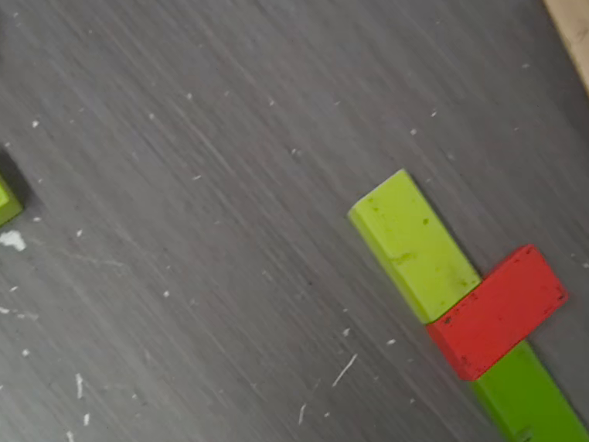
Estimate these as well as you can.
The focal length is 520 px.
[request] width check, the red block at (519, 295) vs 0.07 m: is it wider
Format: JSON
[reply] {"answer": false}
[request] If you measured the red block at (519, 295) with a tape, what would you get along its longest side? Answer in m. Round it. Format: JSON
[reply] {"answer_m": 0.06}
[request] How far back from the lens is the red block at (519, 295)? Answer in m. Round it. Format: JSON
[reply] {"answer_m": 0.23}
